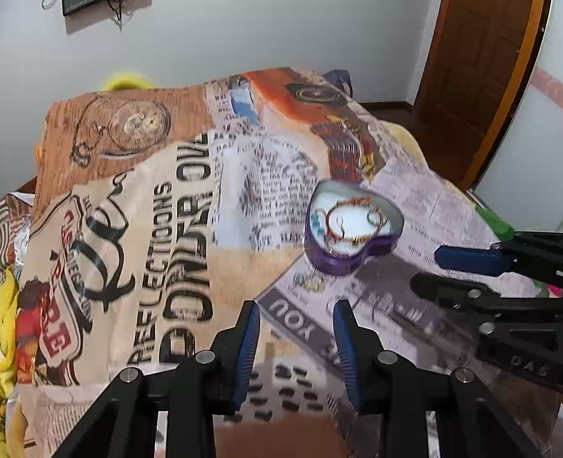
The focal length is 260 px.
Query: Find the distance between the spot at pixel column 99, row 304 and the camera.
Result: approximately 7.5 inches
Query: Depth ordering question: the spot at pixel column 313, row 75 in front of the spot at pixel column 303, row 423 relative to the camera? Write 1 for yes and 0 for no.
Result: 0
Query: Is the spot at pixel column 404, row 52 further back in the scene than the spot at pixel column 382, row 317? Write 1 for yes and 0 for no.
Result: 1
